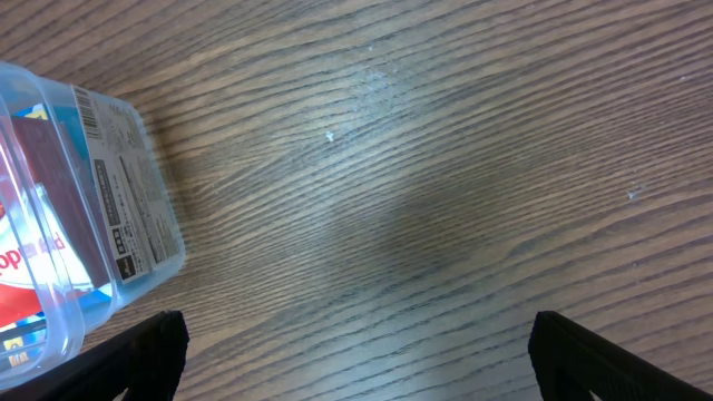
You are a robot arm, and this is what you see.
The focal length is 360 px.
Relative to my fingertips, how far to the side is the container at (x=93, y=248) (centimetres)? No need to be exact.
11 cm left.
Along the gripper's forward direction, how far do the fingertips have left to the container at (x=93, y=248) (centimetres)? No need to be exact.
About 6 cm.
